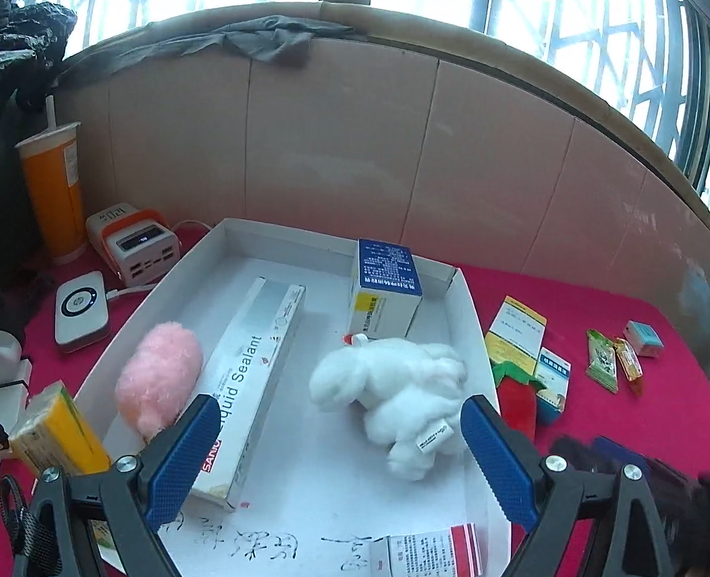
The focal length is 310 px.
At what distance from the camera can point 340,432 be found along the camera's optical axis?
0.611 feet

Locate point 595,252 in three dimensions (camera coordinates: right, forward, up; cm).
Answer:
(40.2, 40.1, 6.7)

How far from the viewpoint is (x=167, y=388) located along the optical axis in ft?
0.431

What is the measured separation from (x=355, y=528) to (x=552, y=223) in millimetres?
438

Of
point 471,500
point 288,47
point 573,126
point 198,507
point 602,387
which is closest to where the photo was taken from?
point 198,507

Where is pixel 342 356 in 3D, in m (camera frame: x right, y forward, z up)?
(-0.007, 0.173, -0.038)

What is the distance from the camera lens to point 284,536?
125 mm

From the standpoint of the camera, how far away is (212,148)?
308 mm

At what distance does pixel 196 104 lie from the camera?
27.4 centimetres

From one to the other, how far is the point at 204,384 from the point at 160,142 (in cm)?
30.9

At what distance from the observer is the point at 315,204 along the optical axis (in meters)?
0.359

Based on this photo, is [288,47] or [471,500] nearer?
[471,500]

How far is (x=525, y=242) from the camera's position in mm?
393

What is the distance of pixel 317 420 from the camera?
0.191 m

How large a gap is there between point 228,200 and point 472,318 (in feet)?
0.997

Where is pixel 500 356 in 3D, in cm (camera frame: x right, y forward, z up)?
(12.5, 24.0, -5.6)

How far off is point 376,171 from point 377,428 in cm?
27.7

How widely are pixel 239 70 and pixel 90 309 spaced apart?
0.284m

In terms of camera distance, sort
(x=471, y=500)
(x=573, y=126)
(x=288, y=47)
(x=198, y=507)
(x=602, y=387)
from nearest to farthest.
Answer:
(x=198, y=507), (x=471, y=500), (x=288, y=47), (x=602, y=387), (x=573, y=126)

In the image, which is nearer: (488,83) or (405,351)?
(405,351)

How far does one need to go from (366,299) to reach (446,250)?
0.208 meters

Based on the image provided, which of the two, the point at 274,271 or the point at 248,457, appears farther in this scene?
the point at 274,271

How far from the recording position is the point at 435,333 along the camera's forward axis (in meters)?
0.281
